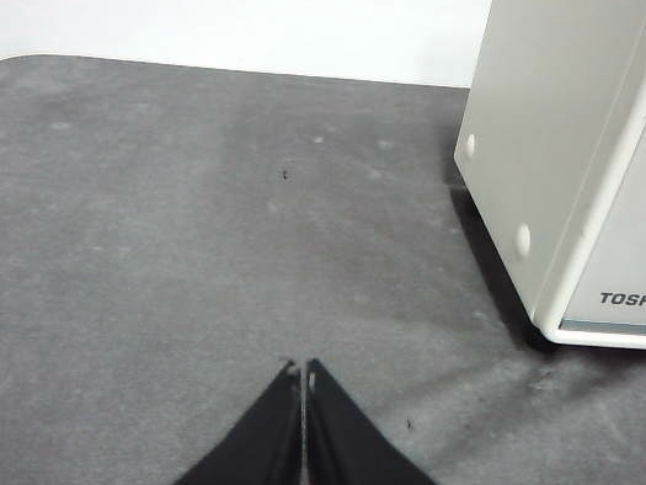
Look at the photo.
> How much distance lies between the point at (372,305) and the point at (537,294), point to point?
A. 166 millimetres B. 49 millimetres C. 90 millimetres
C.
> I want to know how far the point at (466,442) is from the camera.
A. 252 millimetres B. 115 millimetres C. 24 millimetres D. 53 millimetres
A.
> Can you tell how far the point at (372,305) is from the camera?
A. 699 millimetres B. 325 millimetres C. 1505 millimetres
B.
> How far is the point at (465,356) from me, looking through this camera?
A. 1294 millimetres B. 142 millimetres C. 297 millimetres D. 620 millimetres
C.
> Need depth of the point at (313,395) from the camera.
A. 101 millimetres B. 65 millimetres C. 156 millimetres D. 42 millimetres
A.
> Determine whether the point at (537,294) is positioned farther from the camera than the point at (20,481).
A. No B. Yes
B.
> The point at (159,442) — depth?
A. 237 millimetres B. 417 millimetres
A.
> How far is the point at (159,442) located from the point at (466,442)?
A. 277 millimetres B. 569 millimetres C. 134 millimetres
C.
